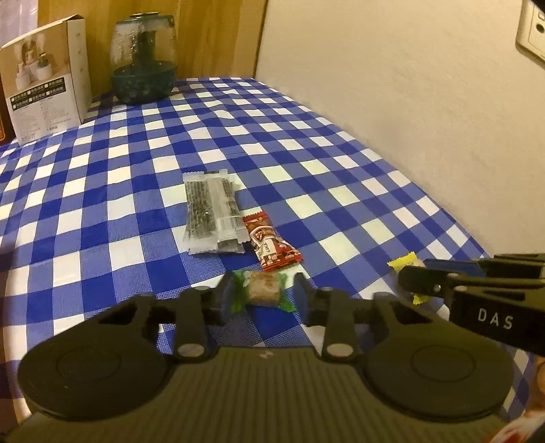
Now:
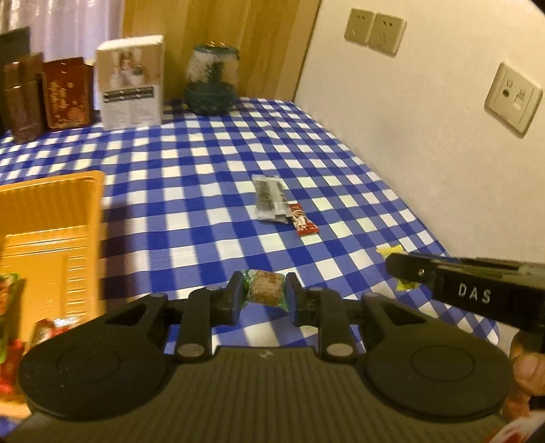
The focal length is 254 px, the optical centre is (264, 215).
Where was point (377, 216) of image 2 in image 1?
[389, 213]
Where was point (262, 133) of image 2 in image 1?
[210, 114]
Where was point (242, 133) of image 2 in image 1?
[182, 118]
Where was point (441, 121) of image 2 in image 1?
[459, 69]
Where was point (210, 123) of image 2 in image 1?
[142, 111]
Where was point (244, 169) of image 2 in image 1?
[177, 166]
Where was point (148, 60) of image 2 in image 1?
[52, 45]
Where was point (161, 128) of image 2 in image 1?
[79, 128]
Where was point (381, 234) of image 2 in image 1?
[399, 241]
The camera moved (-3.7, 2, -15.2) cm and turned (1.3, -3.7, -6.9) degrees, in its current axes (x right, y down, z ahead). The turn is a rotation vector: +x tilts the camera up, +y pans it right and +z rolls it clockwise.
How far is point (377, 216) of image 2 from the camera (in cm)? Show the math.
Match in image 1: (389, 213)
Lens distortion: too large to triangulate
Estimated depth: about 40.1 cm
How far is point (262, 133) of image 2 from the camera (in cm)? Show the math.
Match in image 1: (210, 114)
Lens distortion: too large to triangulate
Estimated depth: about 53.0 cm
